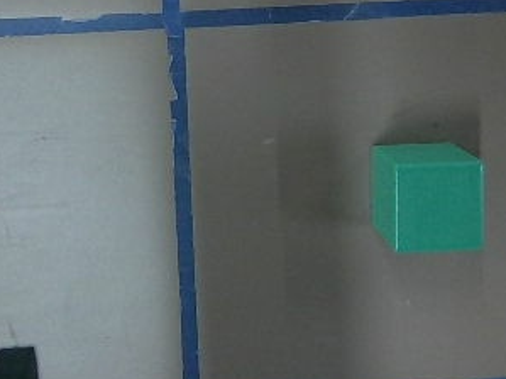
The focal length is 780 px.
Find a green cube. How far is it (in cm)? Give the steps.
Position in the image: (427, 185)
Endpoints: (373, 197), (483, 197)
Span in pixels = 483 - 373 = 110 px
Actual span ~ 6.0 cm
Depth = focal length * actual span / span in pixels = 780 * 6.0 / 110 = 42.5 cm
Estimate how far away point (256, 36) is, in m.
0.45
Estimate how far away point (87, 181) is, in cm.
45.4
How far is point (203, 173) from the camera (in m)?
0.46
